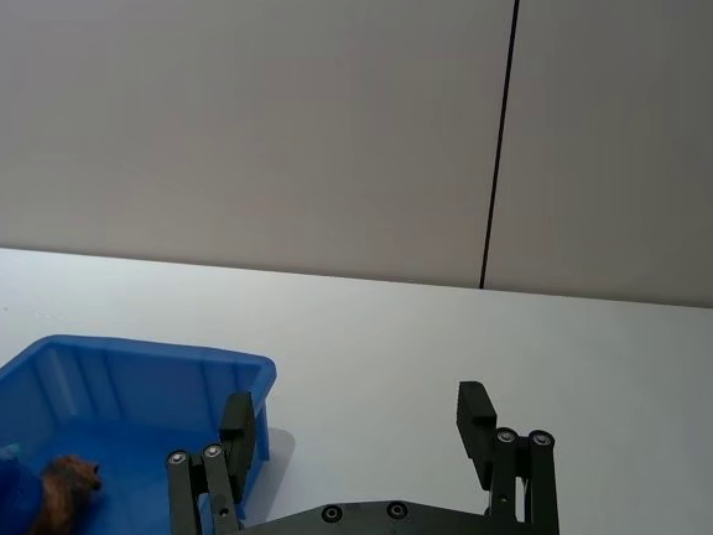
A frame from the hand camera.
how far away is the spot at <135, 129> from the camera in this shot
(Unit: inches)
21.6 inches.
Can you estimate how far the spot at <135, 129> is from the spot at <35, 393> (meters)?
0.329 meters.
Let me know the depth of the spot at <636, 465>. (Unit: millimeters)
337 millimeters.
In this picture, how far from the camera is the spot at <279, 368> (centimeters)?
42.9 centimeters.
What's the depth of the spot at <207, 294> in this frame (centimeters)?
54.2 centimeters.
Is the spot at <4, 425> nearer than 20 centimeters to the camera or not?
Nope.
